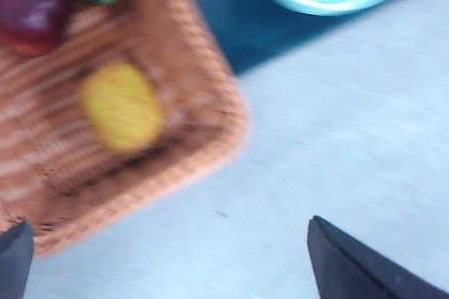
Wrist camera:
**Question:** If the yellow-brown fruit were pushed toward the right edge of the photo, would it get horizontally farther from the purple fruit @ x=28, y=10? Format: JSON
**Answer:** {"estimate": "yes"}

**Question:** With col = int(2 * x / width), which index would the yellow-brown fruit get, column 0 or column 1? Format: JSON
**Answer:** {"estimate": "column 0"}

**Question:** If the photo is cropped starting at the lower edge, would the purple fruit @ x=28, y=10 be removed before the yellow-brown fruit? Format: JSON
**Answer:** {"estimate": "no"}

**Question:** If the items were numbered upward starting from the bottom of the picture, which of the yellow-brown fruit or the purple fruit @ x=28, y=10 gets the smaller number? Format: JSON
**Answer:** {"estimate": "the yellow-brown fruit"}

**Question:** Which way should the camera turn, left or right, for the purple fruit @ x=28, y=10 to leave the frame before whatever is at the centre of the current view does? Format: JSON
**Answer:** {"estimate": "right"}

